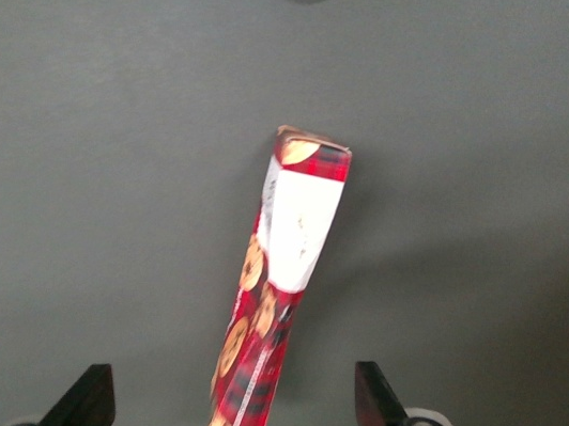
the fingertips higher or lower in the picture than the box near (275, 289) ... Lower.
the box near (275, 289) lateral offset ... Right 2.1cm.
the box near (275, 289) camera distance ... 26.2cm.
